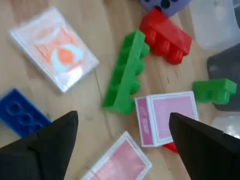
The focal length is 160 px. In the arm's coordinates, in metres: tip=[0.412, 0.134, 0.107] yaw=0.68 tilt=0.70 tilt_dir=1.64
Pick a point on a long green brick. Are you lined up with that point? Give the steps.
Long green brick: pixel (123, 70)
Going straight down, the gripper lands at: (78, 120)
Gap right in the picture ≈ 0.055 m
Gap up in the picture ≈ 0.068 m
Picture right, in the arm's axes = (cos(yaw), sin(yaw)) = (cos(0.68), sin(0.68)) = (0.778, 0.629)
Picture up, in the arm's axes = (-sin(yaw), cos(yaw)) = (-0.629, 0.778)
Move = gap right × picture right + gap up × picture up = 0.055 × (0.778, 0.629) + 0.068 × (-0.629, 0.778) = (0.000, 0.087) m
Goal = tip + move = (0.412, 0.134) + (0.000, 0.087) = (0.412, 0.221) m
Length of the move = √(0.000² + 0.087²) = 0.087 m
Lined up (within 0.02 m)? 0.087 ≥ 0.02, so no
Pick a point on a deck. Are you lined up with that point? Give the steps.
Deck: pixel (53, 47)
Going straight down, the gripper lands at: (78, 120)
Gap right in the picture ≈ -0.040 m
Gap up in the picture ≈ 0.086 m
Picture right, in the arm's axes = (cos(yaw), sin(yaw)) = (cos(0.68), sin(0.68)) = (0.778, 0.629)
Picture up, in the arm's axes = (-sin(yaw), cos(yaw)) = (-0.629, 0.778)
Move = gap right × picture right + gap up × picture up = -0.040 × (0.778, 0.629) + 0.086 × (-0.629, 0.778) = (-0.085, 0.042) m
Goal = tip + move = (0.412, 0.134) + (-0.085, 0.042) = (0.327, 0.176) m
Length of the move = √((-0.085)² + 0.042²) = 0.095 m
Lined up (within 0.02 m)? 0.095 ≥ 0.02, so no
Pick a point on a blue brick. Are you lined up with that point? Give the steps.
Blue brick: pixel (19, 112)
Going straight down, the gripper lands at: (78, 120)
Gap right in the picture ≈ -0.069 m
Gap up in the picture ≈ 0.007 m
Picture right, in the arm's axes = (cos(yaw), sin(yaw)) = (cos(0.68), sin(0.68)) = (0.778, 0.629)
Picture up, in the arm's axes = (-sin(yaw), cos(yaw)) = (-0.629, 0.778)
Move = gap right × picture right + gap up × picture up = -0.069 × (0.778, 0.629) + 0.007 × (-0.629, 0.778) = (-0.058, -0.038) m
Goal = tip + move = (0.412, 0.134) + (-0.058, -0.038) = (0.354, 0.096) m
Length of the move = √((-0.058)² + (-0.038)²) = 0.069 m
Lined up (within 0.02 m)? 0.069 ≥ 0.02, so no
